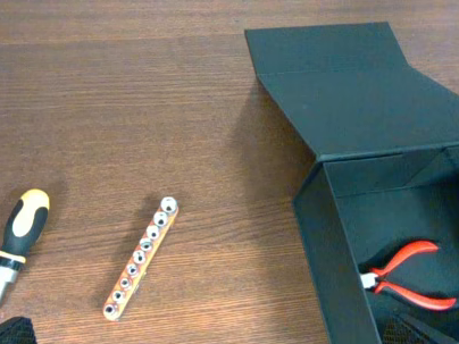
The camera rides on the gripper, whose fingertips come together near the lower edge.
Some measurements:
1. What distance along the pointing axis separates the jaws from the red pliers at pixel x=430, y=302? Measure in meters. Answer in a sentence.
The forward distance from the fingertips along the tool axis to the red pliers at pixel x=430, y=302 is 0.191 m.
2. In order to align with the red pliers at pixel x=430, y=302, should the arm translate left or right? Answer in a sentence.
To line up with the red pliers at pixel x=430, y=302, the gripper must shift right.
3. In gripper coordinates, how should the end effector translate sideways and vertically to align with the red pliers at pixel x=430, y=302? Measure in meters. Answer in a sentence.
It's 0.199 m right and 0.155 m down in the gripper's frame.
